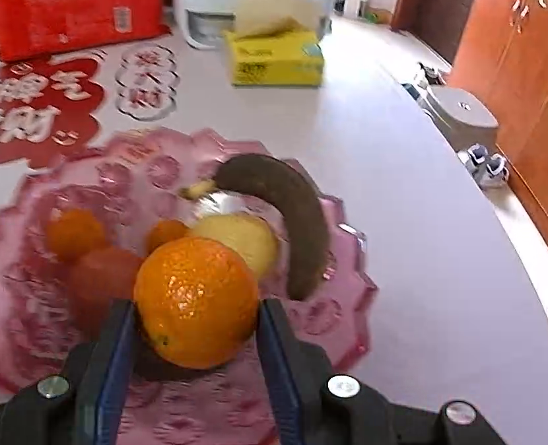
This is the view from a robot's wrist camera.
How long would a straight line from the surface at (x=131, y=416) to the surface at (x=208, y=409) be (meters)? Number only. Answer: 0.048
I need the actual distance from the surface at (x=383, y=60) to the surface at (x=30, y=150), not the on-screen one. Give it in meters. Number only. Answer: 2.516
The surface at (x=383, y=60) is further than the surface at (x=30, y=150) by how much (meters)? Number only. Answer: 2.077
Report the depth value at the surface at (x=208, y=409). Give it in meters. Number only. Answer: 0.231
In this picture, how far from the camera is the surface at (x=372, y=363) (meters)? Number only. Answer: 0.306
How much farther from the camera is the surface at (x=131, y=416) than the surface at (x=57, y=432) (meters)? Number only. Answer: 0.149
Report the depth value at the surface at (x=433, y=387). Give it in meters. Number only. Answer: 0.299
